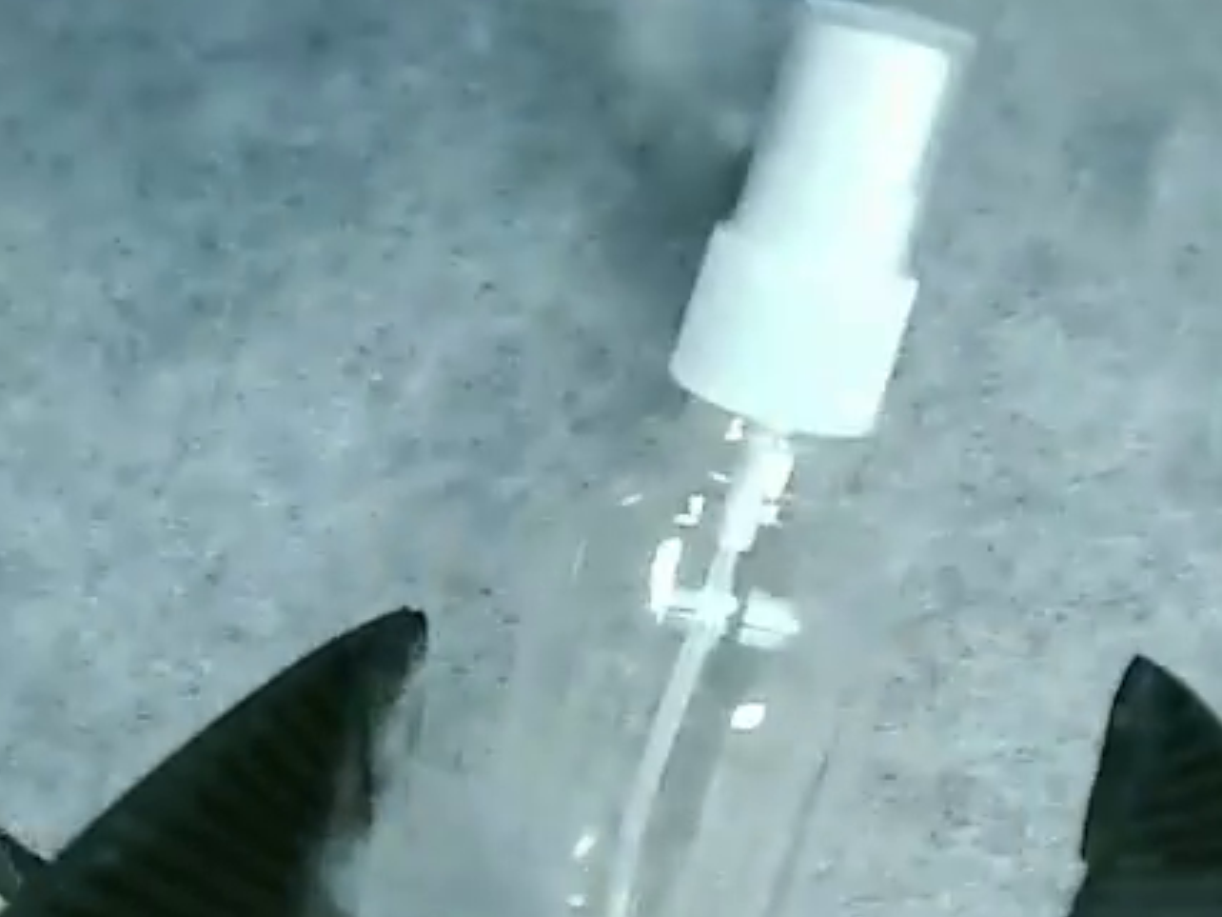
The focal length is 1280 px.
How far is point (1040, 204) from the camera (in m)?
0.147
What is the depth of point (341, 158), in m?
0.147
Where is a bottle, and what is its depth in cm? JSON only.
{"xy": [592, 898], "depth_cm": 19.2}
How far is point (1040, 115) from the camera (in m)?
0.143
